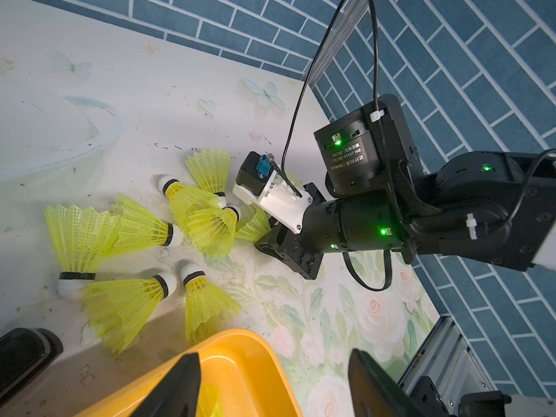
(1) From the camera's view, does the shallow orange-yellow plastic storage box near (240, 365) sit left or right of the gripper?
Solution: Left.
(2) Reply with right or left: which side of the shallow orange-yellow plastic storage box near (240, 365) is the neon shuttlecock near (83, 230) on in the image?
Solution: Left.
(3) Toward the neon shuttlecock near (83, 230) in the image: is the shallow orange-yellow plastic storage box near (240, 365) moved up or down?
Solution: Up.
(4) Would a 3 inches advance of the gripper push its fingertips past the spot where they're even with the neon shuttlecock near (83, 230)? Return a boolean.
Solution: False
